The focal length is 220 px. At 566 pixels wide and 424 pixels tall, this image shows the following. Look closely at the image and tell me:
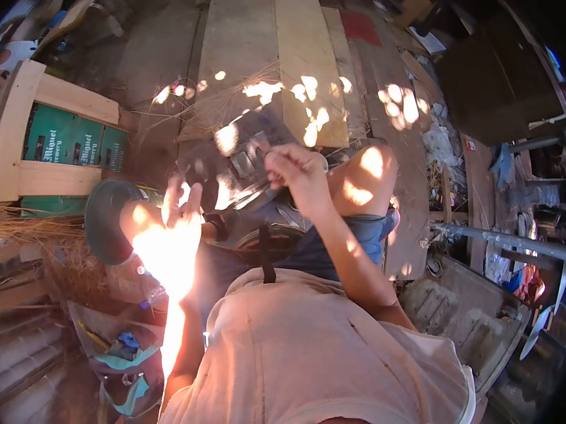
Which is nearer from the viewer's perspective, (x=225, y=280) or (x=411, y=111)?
(x=225, y=280)

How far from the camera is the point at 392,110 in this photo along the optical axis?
928mm

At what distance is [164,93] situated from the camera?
87.7 centimetres

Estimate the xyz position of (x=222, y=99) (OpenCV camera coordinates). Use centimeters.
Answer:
(-24.5, -48.5, 81.1)

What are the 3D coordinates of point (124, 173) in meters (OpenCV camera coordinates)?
(-0.767, -0.204, 0.845)

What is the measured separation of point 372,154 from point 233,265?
39.9cm

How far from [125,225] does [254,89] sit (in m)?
0.779

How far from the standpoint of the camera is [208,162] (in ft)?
1.503

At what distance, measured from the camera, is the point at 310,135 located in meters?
0.862

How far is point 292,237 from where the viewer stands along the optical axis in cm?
57.2

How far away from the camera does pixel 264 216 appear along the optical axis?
0.889 metres

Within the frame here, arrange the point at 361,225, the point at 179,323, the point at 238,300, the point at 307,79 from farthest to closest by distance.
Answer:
the point at 307,79
the point at 361,225
the point at 238,300
the point at 179,323

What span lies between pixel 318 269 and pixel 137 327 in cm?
81.6

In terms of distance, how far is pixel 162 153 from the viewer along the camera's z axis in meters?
0.879

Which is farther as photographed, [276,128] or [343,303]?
[276,128]

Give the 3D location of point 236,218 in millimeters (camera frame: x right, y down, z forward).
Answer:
(-194, 28, 895)

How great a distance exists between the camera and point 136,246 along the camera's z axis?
393 millimetres

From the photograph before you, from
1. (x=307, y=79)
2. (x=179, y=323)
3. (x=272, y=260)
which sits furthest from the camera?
(x=307, y=79)

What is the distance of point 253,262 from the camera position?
0.489m

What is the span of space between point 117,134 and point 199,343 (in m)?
1.028

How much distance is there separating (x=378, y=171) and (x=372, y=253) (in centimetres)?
17.7

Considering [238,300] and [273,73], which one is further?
[273,73]

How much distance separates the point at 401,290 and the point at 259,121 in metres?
1.182
